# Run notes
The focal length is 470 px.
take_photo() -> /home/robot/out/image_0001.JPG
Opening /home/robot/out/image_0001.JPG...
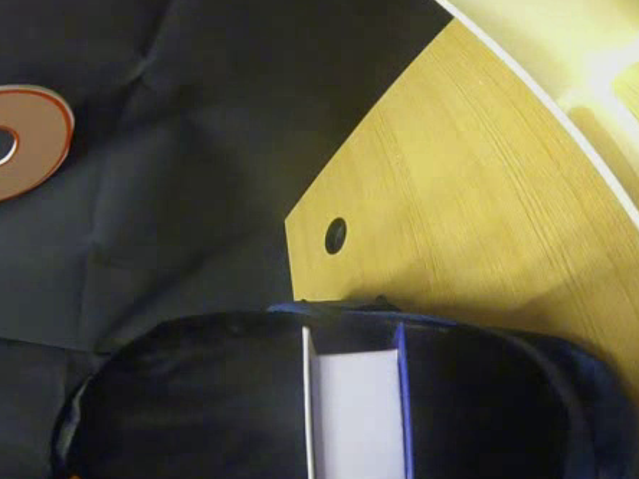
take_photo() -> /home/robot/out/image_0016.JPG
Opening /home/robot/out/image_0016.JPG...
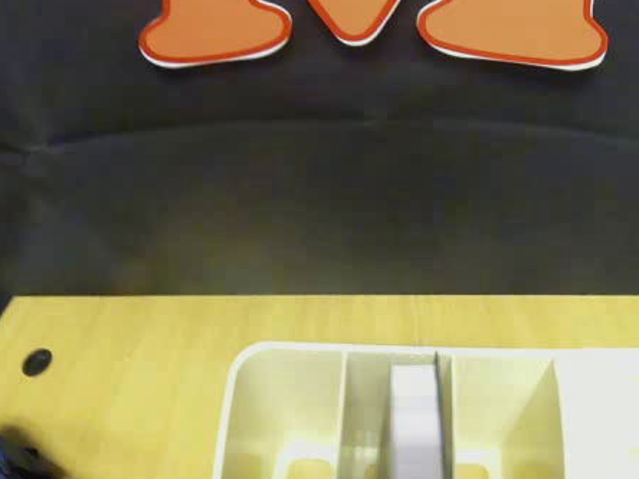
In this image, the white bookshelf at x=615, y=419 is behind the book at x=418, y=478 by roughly 6.5 cm.
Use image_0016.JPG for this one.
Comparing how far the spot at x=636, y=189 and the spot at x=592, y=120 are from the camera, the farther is the spot at x=636, y=189.
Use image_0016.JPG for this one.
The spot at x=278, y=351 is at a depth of 33.4 cm.
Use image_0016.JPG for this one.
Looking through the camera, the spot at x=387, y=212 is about 47.5 cm away.
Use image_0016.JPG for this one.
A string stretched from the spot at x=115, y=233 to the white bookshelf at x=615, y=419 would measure 54.4 cm.
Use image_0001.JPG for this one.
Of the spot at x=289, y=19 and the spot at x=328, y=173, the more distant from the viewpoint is the spot at x=328, y=173.
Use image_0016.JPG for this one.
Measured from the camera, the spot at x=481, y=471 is 37.7 cm away.
